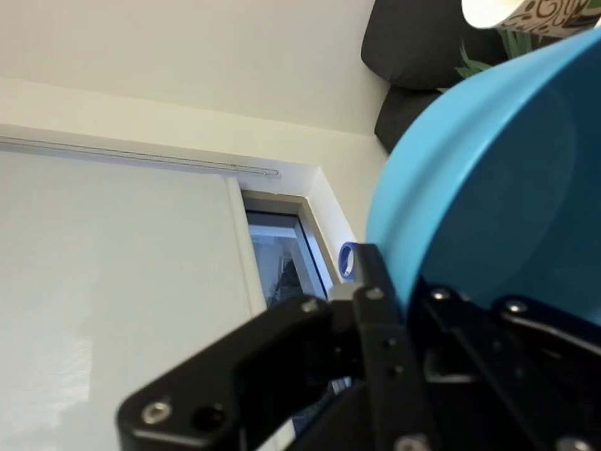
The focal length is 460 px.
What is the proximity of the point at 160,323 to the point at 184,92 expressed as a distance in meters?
0.847

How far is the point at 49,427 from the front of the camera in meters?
0.745

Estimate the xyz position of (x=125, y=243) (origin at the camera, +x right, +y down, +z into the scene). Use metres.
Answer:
(-0.420, 0.043, 1.098)

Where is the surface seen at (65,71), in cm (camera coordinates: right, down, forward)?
(-70.2, -45.9, 136.8)

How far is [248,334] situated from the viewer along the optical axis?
4.28 inches

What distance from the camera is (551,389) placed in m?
0.084

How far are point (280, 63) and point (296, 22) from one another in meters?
0.139

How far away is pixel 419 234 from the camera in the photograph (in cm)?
13.2

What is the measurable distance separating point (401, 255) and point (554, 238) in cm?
13.9

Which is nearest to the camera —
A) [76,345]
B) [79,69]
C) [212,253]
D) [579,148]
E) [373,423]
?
[373,423]

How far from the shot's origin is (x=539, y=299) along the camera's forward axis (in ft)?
0.780

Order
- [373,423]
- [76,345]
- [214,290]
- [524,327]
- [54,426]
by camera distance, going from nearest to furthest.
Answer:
[373,423] → [524,327] → [54,426] → [76,345] → [214,290]

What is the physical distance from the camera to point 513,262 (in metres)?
0.242

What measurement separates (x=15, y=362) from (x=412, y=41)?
123.5 cm

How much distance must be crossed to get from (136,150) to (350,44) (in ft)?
2.561

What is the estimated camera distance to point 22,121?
1218mm

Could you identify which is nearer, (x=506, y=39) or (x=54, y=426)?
(x=54, y=426)

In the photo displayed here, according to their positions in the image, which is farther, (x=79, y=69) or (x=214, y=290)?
(x=79, y=69)

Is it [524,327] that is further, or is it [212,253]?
[212,253]

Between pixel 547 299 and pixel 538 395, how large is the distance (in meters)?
0.176

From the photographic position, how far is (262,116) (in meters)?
1.631

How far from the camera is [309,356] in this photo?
0.120 m

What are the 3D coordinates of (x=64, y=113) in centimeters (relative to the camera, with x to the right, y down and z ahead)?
(-67.5, -32.1, 130.7)
